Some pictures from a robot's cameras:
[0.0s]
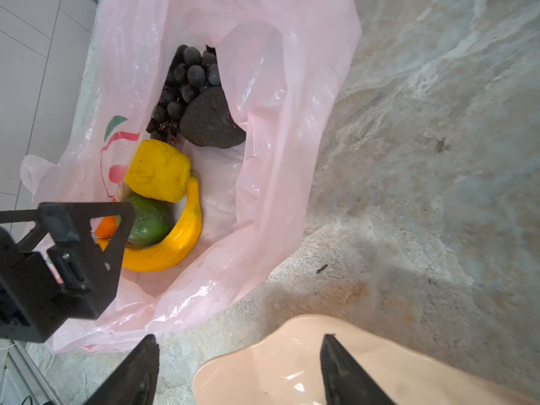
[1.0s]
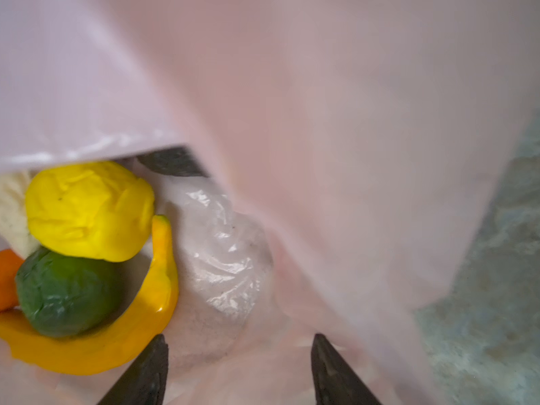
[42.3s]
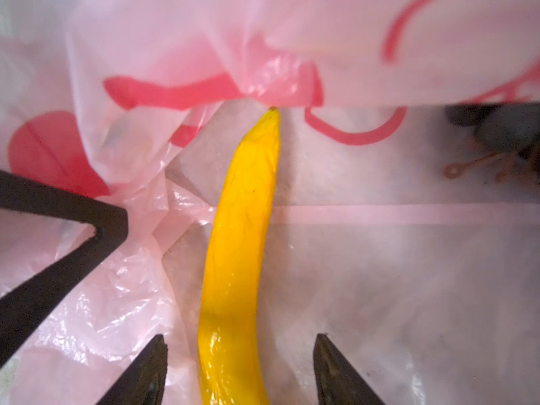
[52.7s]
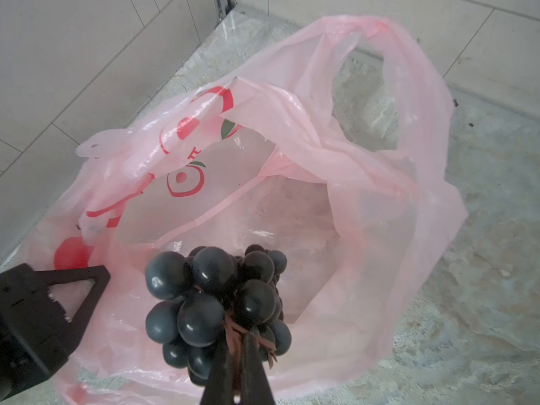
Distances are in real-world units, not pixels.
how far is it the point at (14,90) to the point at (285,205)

Approximately 40.7 cm

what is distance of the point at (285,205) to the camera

Approximately 30.5 cm

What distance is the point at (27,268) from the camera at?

Approximately 12.8 cm

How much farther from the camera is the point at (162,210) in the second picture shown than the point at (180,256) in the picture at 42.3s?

3.2 cm

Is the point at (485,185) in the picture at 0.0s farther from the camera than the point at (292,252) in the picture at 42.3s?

Yes

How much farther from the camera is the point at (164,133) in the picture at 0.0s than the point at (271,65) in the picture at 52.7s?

9.5 cm

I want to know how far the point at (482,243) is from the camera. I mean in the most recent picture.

Approximately 27.9 cm

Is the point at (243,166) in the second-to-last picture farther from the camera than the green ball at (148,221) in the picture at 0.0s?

No

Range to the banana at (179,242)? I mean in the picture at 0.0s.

Approximately 23.8 cm

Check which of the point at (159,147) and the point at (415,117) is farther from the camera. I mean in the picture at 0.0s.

The point at (159,147)

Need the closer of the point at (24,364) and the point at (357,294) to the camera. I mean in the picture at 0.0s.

The point at (357,294)

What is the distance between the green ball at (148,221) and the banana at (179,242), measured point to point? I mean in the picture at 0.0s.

Approximately 4.2 cm

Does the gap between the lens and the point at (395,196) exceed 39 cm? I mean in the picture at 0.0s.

No

